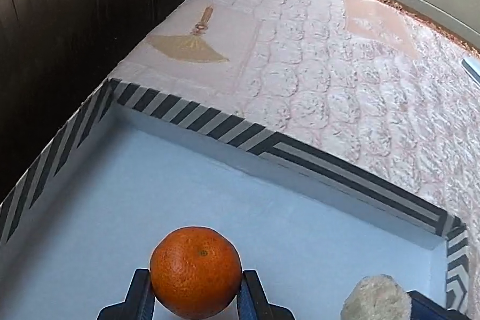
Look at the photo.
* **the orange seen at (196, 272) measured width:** 3.2 cm
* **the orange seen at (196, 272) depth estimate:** 10.6 cm
